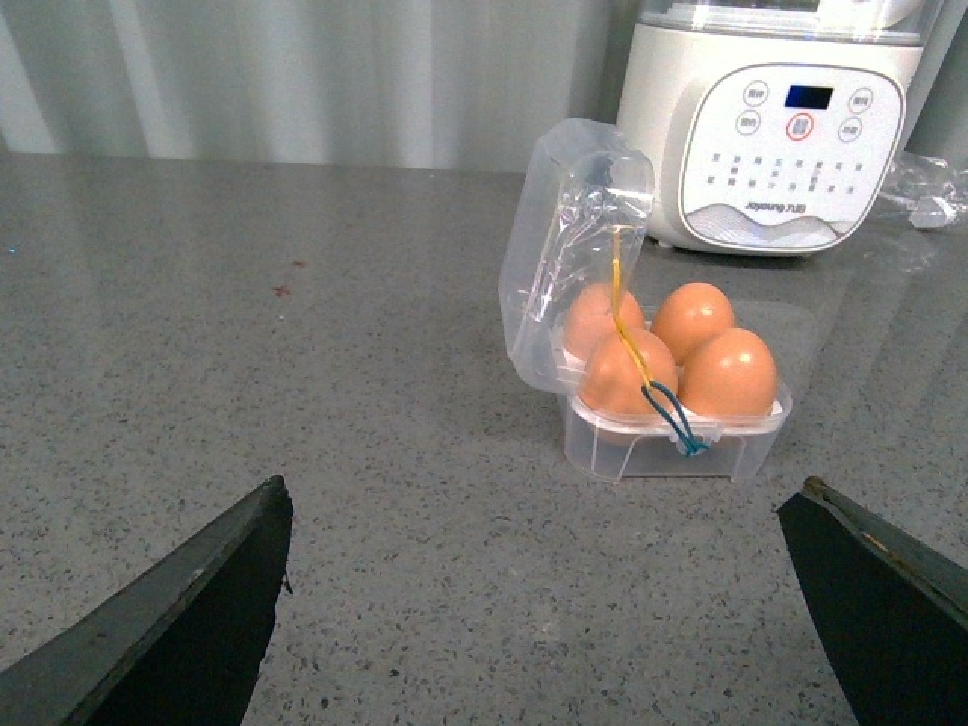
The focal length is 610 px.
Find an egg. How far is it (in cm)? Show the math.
Position in the image: (731, 377)
Endpoints: (682, 372), (776, 372)
Size in pixels = 776 - 682 = 94 px
Physical size ≈ 3.8 cm
Depth = focal length × physical size / size in pixels = 610 × 3.8 / 94 = 24.7 cm
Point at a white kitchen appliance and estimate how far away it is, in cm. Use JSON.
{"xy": [761, 106], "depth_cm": 41.6}
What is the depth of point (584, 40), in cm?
63.2
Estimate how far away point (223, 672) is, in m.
0.08
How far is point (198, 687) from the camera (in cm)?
7.4
